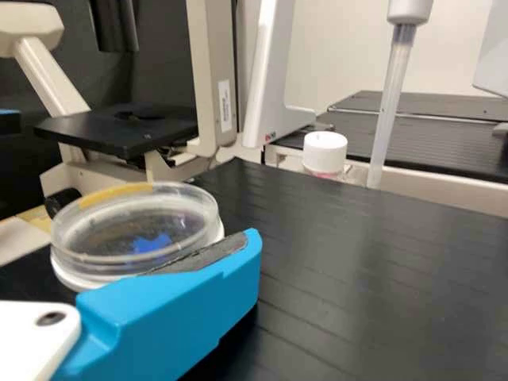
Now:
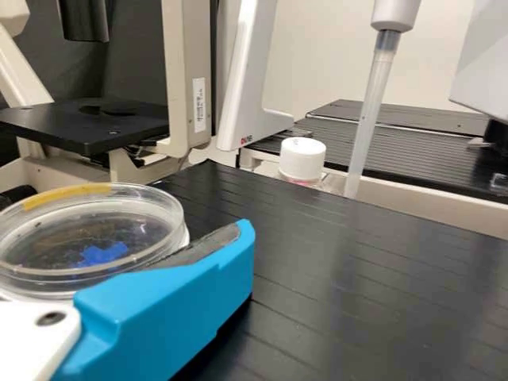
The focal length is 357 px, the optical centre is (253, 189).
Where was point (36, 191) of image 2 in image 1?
[80, 193]
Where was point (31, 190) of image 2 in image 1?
[76, 192]
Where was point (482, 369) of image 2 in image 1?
[498, 338]
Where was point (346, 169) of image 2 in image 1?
[368, 160]
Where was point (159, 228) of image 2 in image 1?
[196, 221]
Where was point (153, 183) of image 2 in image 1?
[187, 181]
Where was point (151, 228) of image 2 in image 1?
[189, 222]
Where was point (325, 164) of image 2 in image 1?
[348, 157]
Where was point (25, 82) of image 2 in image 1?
[64, 92]
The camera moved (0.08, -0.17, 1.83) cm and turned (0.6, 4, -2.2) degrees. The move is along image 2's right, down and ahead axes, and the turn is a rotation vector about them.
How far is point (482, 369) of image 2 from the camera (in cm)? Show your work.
Same point in image 1: (498, 338)
Lens distortion: small
Without the rotation = (498, 338) rotated by (-0.6, -4, 2.2) degrees = (458, 344)
Parallax in y = 344 − 369 = -25 px
Pixels from centre = 344 − 189 = 155 px
Depth = (focal length × move down − pixels from centre × move ahead) ÷ parallax = (357 × (-0.17) − 155 × 1.83) ÷ (-25) = (-60.69 − 283.65) ÷ (-25) = -344.34 ÷ (-25) = 13.8 cm
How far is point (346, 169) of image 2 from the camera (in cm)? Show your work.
Same point in image 1: (368, 160)
Lens distortion: small
Without the rotation = (368, 160) rotated by (-0.6, -4, 2.2) degrees = (342, 168)
Parallax in x = 342 − 346 = -4 px, too small to triangulate
Estimated depth ≈ 35.6 cm
